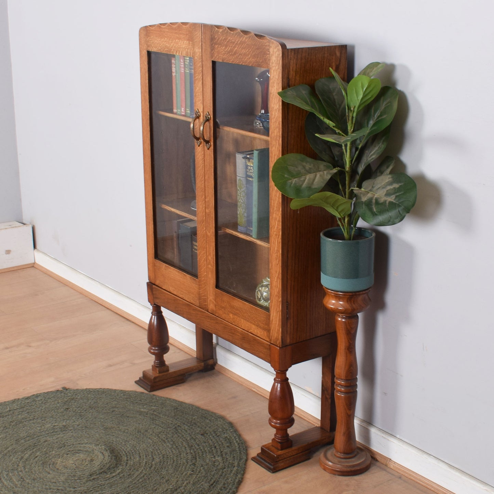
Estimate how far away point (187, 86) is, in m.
2.143
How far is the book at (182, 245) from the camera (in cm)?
236.3
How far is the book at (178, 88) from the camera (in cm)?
218.9
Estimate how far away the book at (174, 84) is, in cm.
221.1
